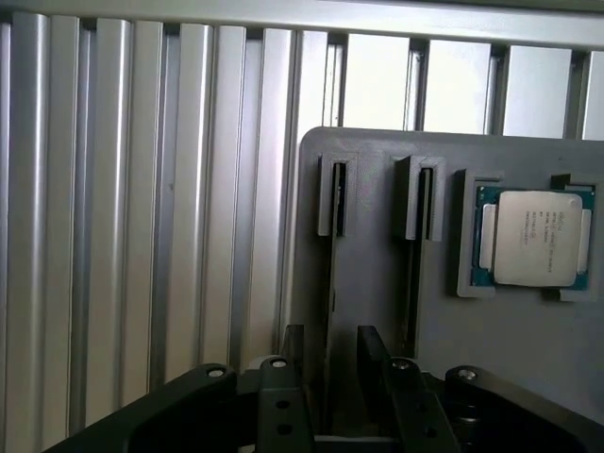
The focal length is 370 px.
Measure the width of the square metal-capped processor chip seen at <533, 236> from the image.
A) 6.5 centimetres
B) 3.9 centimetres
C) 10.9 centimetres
B

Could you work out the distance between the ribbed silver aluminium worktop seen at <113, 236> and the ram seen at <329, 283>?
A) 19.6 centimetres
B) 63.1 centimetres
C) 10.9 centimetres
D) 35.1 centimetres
C

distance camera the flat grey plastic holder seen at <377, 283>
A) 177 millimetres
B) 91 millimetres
A

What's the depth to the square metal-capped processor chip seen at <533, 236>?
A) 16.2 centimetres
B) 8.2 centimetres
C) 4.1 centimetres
A

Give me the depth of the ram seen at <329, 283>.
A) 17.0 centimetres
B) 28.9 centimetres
A

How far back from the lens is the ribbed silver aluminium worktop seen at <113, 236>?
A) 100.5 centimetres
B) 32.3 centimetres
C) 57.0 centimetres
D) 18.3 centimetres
D

